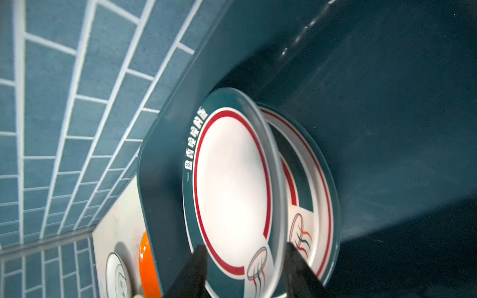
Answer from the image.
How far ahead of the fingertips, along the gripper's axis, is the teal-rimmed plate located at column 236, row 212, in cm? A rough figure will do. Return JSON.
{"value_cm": 6}
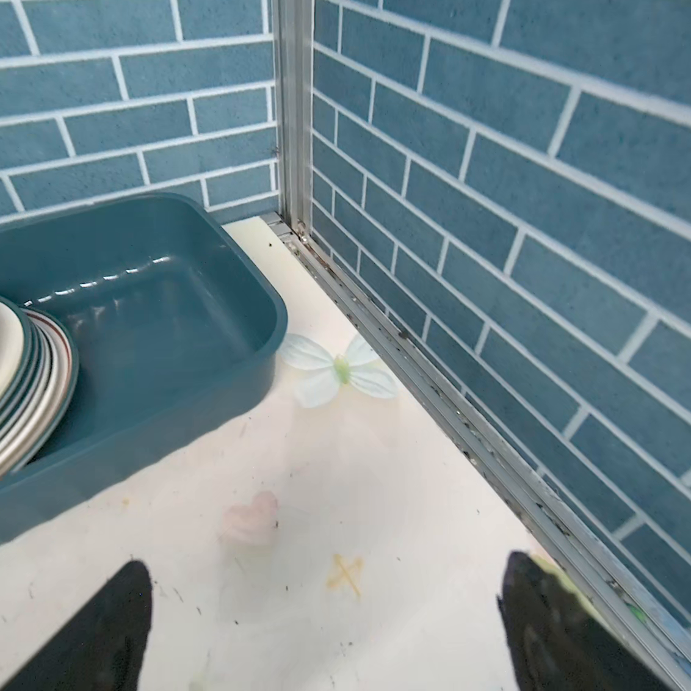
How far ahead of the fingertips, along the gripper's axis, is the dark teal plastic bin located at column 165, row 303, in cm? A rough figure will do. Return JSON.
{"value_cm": 32}
